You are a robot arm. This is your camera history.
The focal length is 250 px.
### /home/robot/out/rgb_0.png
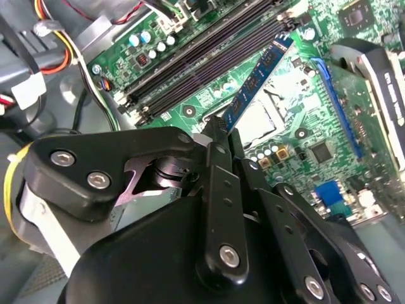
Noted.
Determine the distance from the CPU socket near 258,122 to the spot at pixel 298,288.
roughly 6.8 inches
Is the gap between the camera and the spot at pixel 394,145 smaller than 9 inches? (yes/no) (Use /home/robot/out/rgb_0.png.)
Yes.
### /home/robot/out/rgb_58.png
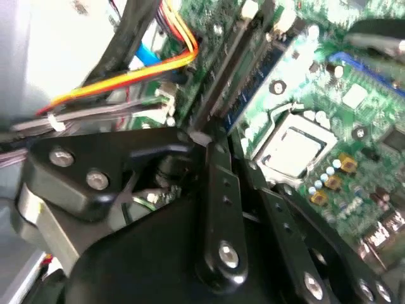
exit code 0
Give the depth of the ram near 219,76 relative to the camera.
It's roughly 6.0 inches from the lens.
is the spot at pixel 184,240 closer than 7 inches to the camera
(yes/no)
Yes.
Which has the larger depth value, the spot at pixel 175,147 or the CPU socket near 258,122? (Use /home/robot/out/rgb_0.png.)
That's the CPU socket near 258,122.
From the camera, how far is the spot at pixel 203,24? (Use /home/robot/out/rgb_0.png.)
The depth is 7.5 inches.
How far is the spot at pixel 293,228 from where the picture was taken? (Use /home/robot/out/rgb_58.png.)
Roughly 3.4 inches.
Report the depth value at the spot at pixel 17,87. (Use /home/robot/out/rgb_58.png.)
Roughly 7.4 inches.
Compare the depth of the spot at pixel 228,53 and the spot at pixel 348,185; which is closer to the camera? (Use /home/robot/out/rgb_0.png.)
The spot at pixel 228,53, it seems.
